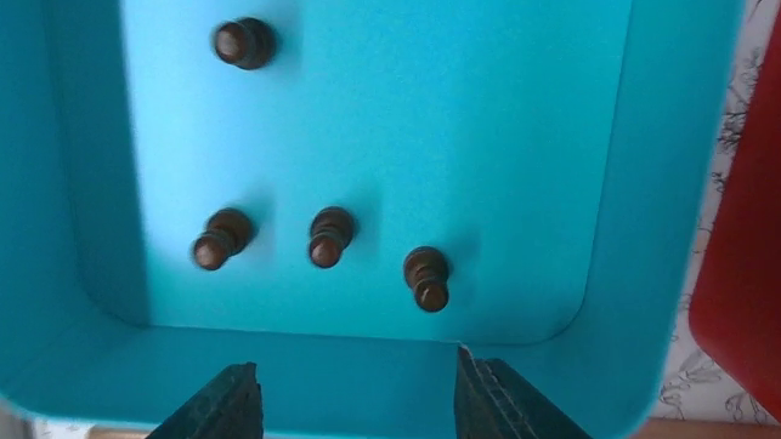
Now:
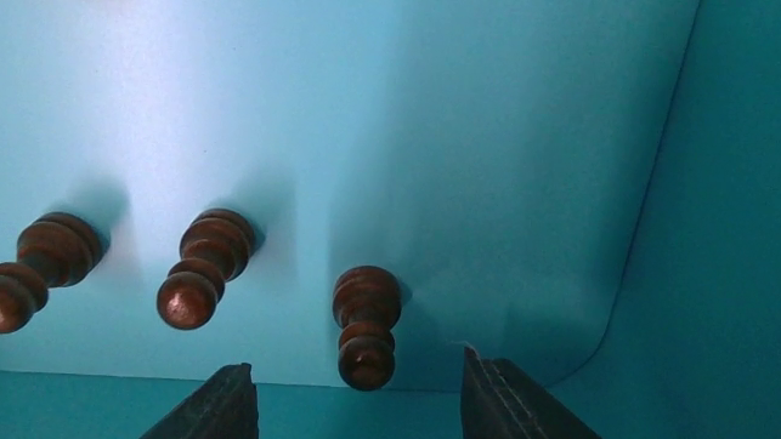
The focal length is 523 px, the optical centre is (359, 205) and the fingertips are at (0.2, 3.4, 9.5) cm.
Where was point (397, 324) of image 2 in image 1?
[448, 280]
